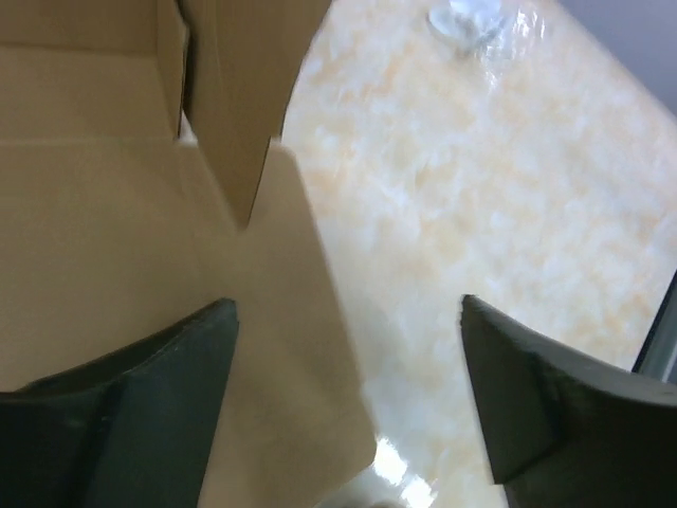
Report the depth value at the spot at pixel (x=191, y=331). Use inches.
4.3
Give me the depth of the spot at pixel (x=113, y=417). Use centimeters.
7.3
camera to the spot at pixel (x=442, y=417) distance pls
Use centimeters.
19.8
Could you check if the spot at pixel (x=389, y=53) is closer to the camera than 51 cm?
Yep
